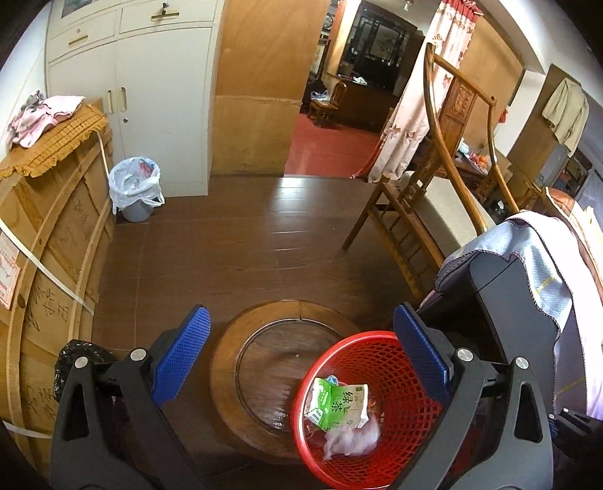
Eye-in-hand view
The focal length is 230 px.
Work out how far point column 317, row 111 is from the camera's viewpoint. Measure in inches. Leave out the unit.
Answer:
108.9
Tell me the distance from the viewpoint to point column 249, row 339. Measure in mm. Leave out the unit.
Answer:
392
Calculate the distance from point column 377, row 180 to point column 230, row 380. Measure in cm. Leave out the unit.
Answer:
182.7
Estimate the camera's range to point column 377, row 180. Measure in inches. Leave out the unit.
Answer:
71.9
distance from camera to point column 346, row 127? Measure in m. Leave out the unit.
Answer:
2.854
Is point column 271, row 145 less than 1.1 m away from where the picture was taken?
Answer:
no
